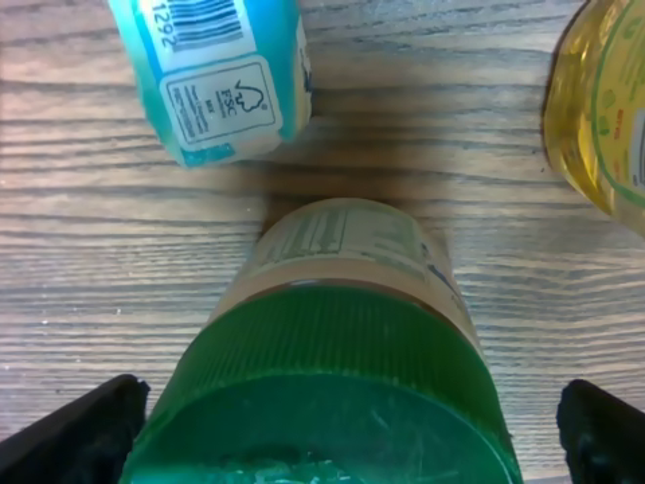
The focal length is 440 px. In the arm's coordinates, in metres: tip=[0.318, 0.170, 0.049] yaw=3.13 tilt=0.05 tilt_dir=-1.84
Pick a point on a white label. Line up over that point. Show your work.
White label: at (221, 98)
Spot straight below the gripper: (362, 282)
Gap right in the image ~ -0.026 m
Gap up in the image ~ 0.063 m
Image right, in the arm's axes = (cos(yaw), sin(yaw)) = (cos(3.13), sin(3.13)) = (-1.000, 0.012)
Image up, in the arm's axes = (-sin(yaw), cos(yaw)) = (-0.012, -1.000)
Move = gap right * image right + gap up * image up = -0.026 * (-1.000, 0.012) + 0.063 * (-0.012, -1.000) = (0.025, -0.063) m
Goal = tip + move = (0.318, 0.170) + (0.025, -0.063) = (0.343, 0.107) m
Distance to move = sqrt(0.025**2 + (-0.063)**2) = 0.068 m
Lined up to begin with (within 0.02 m)? 0.068 >= 0.02, so no
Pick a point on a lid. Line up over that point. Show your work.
Lid: at (331, 389)
Spot straight below the gripper: (362, 282)
Gap right in the image ~ -0.005 m
Gap up in the image ~ 0.026 m (as if seen from straight overhead; perspective puts the point's pixel below the landing spot)
Image right, in the arm's axes = (cos(yaw), sin(yaw)) = (cos(3.13), sin(3.13)) = (-1.000, 0.012)
Image up, in the arm's axes = (-sin(yaw), cos(yaw)) = (-0.012, -1.000)
Move = gap right * image right + gap up * image up = -0.005 * (-1.000, 0.012) + 0.026 * (-0.012, -1.000) = (0.005, -0.026) m
Goal = tip + move = (0.318, 0.170) + (0.005, -0.026) = (0.323, 0.144) m
Distance to move = sqrt(0.005**2 + (-0.026)**2) = 0.026 m
Lined up to begin with (within 0.02 m)? 0.026 >= 0.02, so no
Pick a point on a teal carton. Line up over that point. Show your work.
Teal carton: at (214, 49)
Spot straight below the gripper: (362, 282)
Gap right in the image ~ -0.026 m
Gap up in the image ~ 0.071 m
Image right, in the arm's axes = (cos(yaw), sin(yaw)) = (cos(3.13), sin(3.13)) = (-1.000, 0.012)
Image up, in the arm's axes = (-sin(yaw), cos(yaw)) = (-0.012, -1.000)
Move = gap right * image right + gap up * image up = -0.026 * (-1.000, 0.012) + 0.071 * (-0.012, -1.000) = (0.025, -0.071) m
Goal = tip + move = (0.318, 0.170) + (0.025, -0.071) = (0.343, 0.099) m
Distance to move = sqrt(0.025**2 + (-0.071)**2) = 0.075 m
Lined up to begin with (within 0.02 m)? 0.075 >= 0.02, so no
